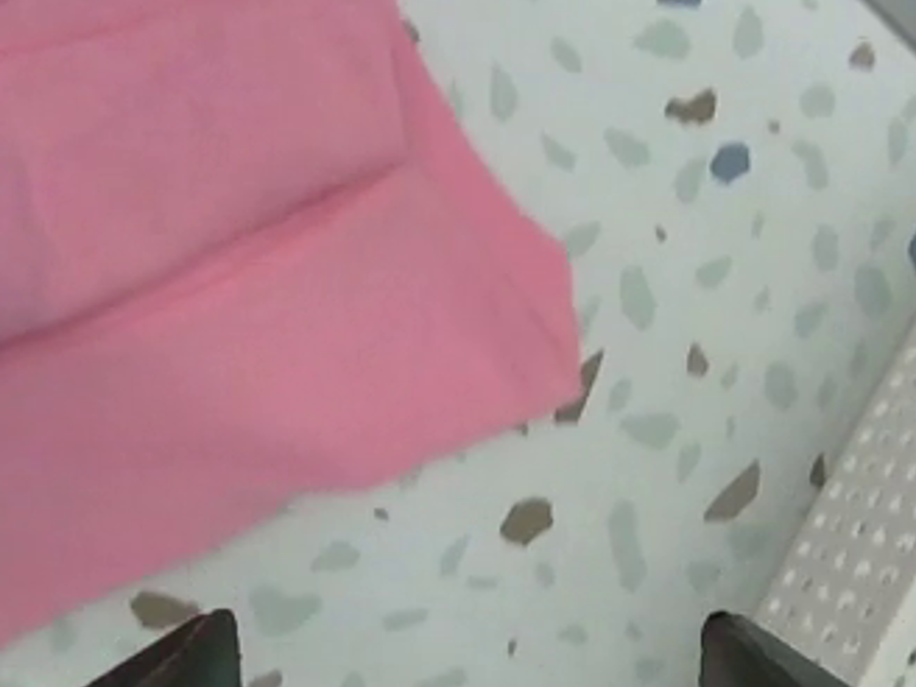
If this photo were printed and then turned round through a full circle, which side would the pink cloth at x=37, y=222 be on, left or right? left
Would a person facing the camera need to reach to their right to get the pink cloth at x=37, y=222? yes
